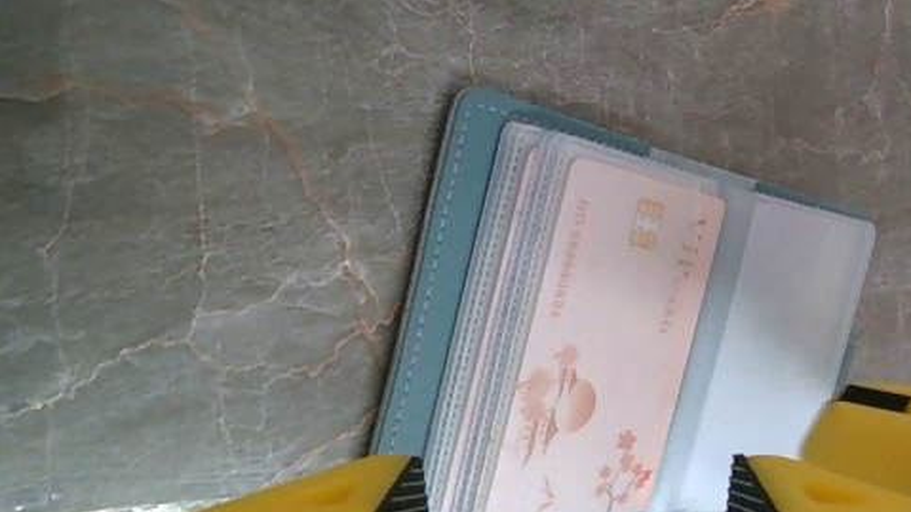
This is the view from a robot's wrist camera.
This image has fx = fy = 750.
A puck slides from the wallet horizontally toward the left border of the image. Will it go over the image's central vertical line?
Yes
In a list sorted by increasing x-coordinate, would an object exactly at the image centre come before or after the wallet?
Before
